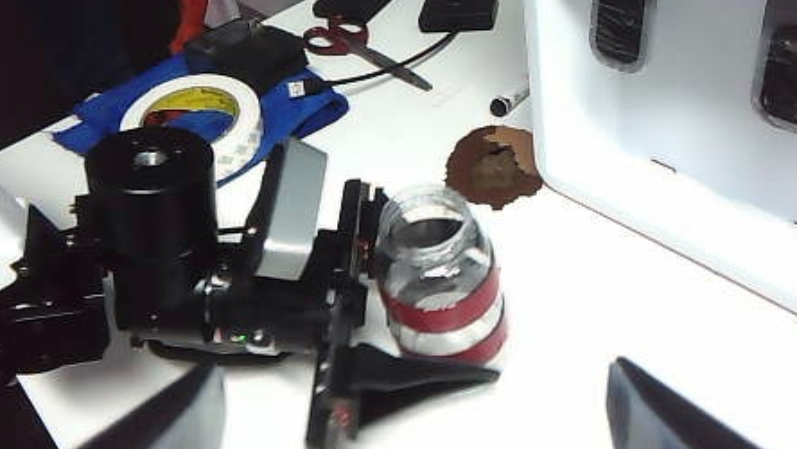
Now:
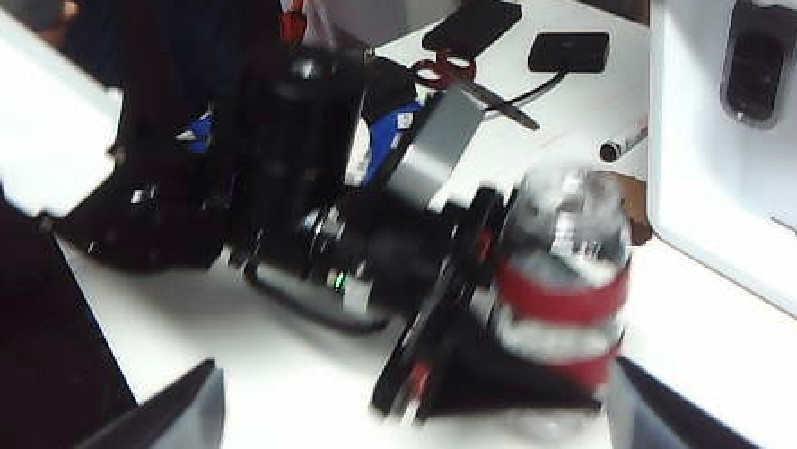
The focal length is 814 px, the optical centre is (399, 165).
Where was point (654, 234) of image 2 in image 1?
[543, 183]
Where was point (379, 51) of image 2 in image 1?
[269, 21]
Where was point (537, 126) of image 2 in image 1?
[430, 87]
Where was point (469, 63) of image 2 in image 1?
[361, 28]
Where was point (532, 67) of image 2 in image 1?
[423, 28]
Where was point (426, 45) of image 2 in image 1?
[317, 13]
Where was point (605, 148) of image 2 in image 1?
[496, 103]
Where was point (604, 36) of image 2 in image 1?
out of view
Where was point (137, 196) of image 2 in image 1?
moved
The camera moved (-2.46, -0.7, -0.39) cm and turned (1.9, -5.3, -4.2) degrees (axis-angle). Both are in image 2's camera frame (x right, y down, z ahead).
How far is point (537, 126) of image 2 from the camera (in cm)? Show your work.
In image 1: (430, 87)
Lens distortion: small
With the camera's turn undone = (430, 87) rotated by (-1.9, 5.3, 4.2) degrees = (510, 119)
Parallax in x = 510 - 537 = -27 px
Pixels from centre = 510 - 399 = 111 px
Depth = (focal length * move right - pixels from centre * move ahead) / parallax = (814 * (-2.46) - 111 * (-0.39)) / (-27) = (-2002.44 - (-43.29)) / (-27) = -1959.15 / (-27) = 72.6 cm
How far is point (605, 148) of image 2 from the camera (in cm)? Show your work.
In image 1: (496, 103)
Lens distortion: small
With the camera's turn undone = (496, 103) rotated by (-1.9, 5.3, 4.2) degrees = (577, 139)
Parallax in x = 577 - 605 = -28 px
Pixels from centre = 577 - 399 = 178 px
Depth = (focal length * move right - pixels from centre * move ahead) / parallax = (814 * (-2.46) - 178 * (-0.39)) / (-28) = (-2002.44 - (-69.42)) / (-28) = -1933.02 / (-28) = 69.0 cm
